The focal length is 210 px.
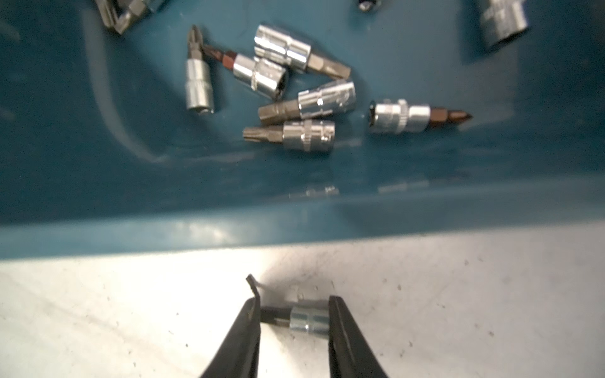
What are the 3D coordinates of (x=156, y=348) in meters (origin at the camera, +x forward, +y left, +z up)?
(0.106, 0.070, -0.075)

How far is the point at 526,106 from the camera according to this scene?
0.264ft

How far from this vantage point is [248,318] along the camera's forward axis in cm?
7.9

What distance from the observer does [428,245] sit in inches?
3.57

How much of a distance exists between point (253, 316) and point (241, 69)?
89 mm

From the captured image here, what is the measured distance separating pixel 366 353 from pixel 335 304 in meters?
0.02

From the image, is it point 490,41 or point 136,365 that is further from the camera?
point 136,365

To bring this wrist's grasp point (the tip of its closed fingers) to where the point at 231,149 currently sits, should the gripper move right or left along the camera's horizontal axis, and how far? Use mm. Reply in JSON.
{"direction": "left", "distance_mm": 29}

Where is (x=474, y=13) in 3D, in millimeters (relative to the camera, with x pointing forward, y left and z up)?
(79, -67, 62)

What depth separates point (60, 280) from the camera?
107mm

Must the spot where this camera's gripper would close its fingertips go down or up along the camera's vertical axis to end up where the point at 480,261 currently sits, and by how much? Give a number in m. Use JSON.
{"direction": "up", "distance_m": 0.022}

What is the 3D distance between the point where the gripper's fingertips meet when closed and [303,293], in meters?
0.007

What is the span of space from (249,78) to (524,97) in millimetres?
106

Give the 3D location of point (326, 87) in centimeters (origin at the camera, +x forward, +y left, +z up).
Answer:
(8.0, -1.2, 3.6)

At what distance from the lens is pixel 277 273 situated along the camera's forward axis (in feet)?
0.32

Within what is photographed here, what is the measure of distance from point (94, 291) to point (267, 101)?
0.402 feet

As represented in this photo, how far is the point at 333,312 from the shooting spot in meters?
0.09

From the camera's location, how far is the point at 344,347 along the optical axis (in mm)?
68

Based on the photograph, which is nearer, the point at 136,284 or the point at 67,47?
the point at 67,47

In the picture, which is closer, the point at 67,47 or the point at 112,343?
the point at 67,47

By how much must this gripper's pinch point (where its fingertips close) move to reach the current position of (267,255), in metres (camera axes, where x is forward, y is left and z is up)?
(0.002, 0.014, 0.022)

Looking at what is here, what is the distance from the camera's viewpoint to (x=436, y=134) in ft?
0.28

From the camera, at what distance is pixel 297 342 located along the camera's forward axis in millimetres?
99

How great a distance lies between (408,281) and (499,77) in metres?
0.08

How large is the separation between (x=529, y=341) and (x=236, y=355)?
4.79 inches
